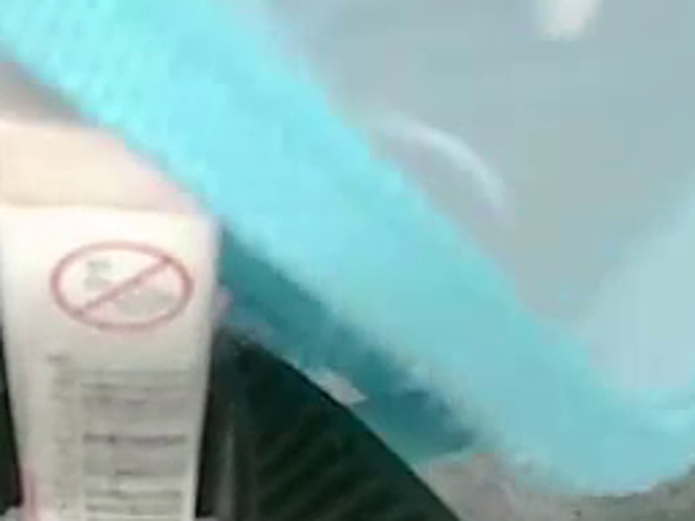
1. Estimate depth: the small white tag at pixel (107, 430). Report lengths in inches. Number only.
4.6
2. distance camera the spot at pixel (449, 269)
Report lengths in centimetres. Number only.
10.8
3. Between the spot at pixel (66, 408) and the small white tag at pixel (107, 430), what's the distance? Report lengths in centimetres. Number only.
0.5
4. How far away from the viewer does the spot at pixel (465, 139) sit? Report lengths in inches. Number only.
8.0
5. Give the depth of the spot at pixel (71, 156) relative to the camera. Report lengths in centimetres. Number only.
9.2
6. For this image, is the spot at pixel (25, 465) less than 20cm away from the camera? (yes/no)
Yes
